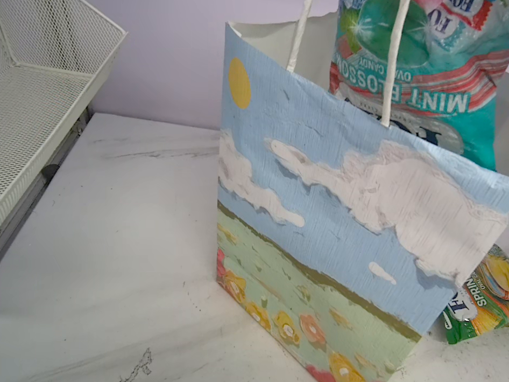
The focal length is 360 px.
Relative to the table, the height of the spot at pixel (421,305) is 0.177 m.
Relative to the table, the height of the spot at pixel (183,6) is 0.163 m.
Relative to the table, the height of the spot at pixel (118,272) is 0.000 m.
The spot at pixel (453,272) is 0.211 m above the table.
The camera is 0.360 m above the table.
